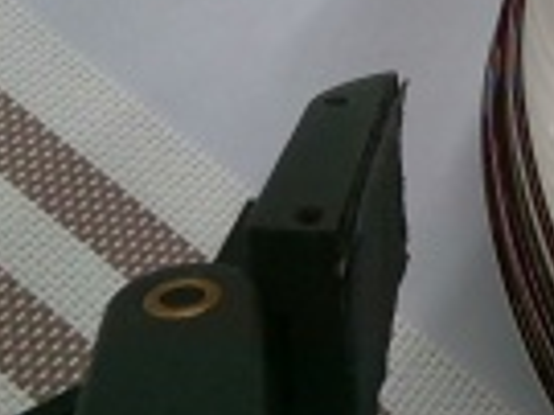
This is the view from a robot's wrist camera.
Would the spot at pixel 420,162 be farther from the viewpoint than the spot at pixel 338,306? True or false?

true

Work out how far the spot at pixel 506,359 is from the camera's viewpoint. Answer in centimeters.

16.2 centimetres

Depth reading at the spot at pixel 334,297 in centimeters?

7.2 centimetres

